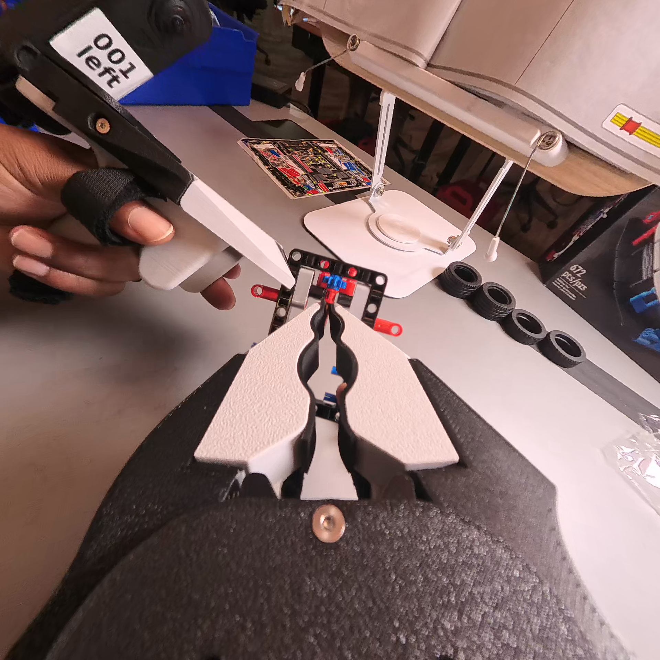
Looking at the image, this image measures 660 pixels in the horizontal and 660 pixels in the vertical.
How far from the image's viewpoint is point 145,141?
0.116m

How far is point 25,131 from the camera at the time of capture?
126 mm

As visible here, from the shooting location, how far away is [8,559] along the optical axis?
13.0 cm

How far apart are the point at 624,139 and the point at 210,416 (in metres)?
0.289

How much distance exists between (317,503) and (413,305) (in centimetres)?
27.7

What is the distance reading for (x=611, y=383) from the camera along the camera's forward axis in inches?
12.01

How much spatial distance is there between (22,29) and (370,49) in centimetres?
23.5

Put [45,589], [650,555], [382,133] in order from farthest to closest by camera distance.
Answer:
[382,133]
[650,555]
[45,589]

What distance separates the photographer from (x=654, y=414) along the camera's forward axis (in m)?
0.293

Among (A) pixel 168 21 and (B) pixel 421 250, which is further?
(B) pixel 421 250

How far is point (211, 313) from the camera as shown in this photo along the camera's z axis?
0.238 m

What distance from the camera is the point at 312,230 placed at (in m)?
0.339

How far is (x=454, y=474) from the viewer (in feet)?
0.201

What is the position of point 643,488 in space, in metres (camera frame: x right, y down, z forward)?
(0.263, 0.133, 0.233)

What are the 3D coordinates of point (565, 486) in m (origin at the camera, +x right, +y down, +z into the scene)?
(0.187, 0.124, 0.220)

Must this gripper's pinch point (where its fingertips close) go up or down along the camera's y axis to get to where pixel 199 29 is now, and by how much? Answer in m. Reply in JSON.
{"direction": "up", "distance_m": 0.160}

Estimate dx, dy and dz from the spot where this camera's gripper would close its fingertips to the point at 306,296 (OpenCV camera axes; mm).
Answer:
(-13, -4, 5)

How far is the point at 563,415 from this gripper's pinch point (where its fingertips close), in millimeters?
265

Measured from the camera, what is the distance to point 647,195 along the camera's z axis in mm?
294

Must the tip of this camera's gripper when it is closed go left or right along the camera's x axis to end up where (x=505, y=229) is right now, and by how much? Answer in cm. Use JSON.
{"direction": "right", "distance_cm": 133.1}

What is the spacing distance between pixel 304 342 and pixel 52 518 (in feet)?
0.545

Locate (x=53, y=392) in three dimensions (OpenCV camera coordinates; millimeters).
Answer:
(-175, 40, 175)

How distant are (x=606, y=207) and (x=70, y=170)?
514mm

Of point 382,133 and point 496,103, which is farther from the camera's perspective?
point 382,133

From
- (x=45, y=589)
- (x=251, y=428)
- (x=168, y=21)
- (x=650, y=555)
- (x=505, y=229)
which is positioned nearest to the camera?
(x=251, y=428)

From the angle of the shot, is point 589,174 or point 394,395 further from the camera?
point 589,174
